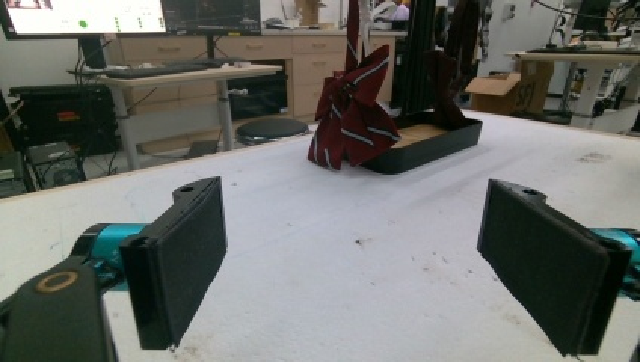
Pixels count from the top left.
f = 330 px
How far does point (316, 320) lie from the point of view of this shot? The depth is 171 millimeters.
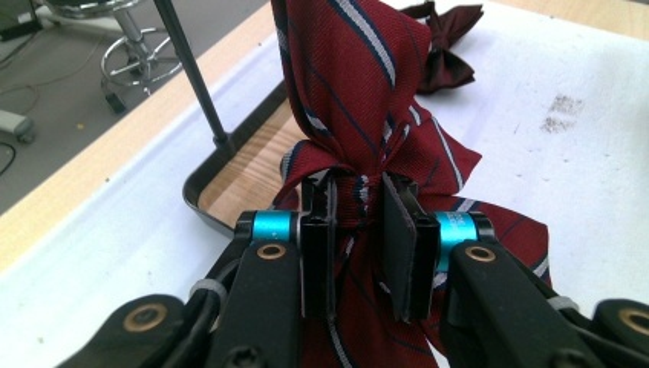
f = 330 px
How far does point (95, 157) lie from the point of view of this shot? The depth is 309 millimeters.
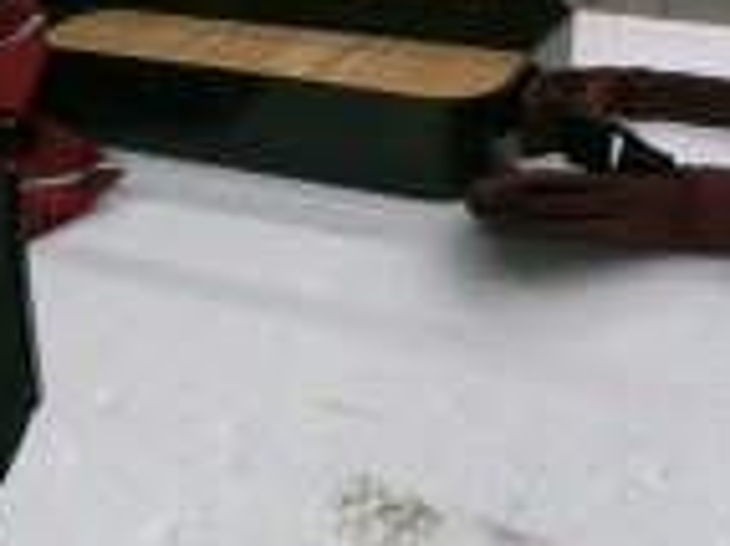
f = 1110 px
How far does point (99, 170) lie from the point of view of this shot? The depth is 303 millimeters.
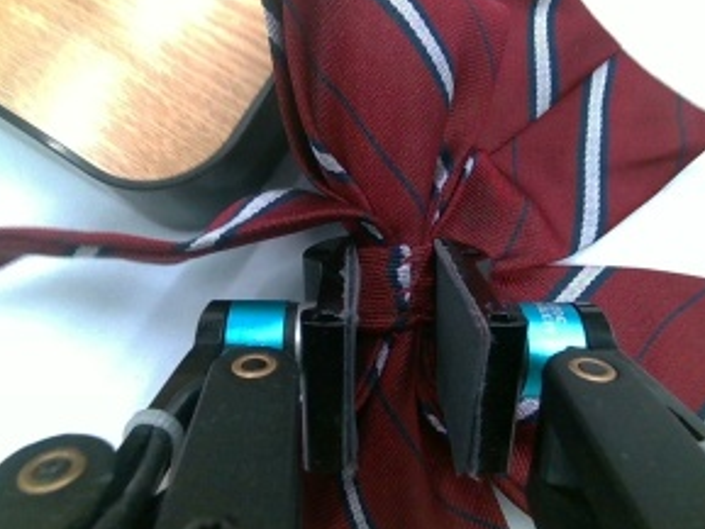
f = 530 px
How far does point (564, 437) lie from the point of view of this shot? The depth is 64 millimeters.
